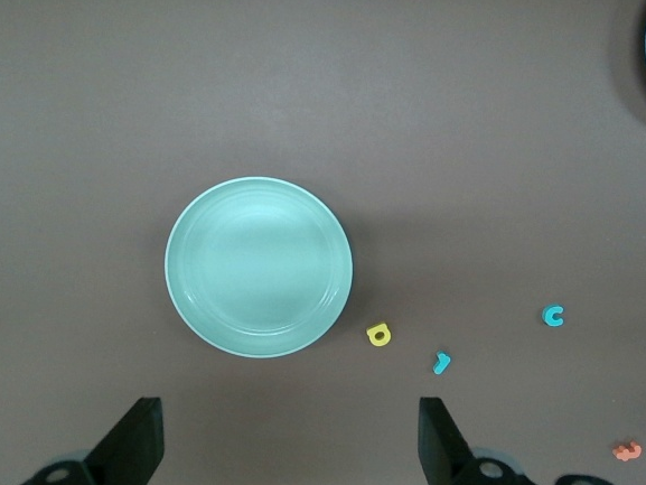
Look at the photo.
Q: Would you say the surface at (373, 360) sits under 20 cm away from the camera? Write 1 for yes and 0 for no.
A: 0
Q: How far from the camera would you say the surface at (507, 127) is, in cm? Number only.
A: 46.2
Q: Say which is nearer to the lens: the surface at (271, 434) or the surface at (115, 15).
A: surface at (115, 15)
Q: how far between the surface at (373, 360) and the surface at (115, 15)
(Unit: cm) Number only.
A: 46.0
Q: How far is the surface at (53, 259) from where the picture was taken, in cm? Number only.
A: 47.6
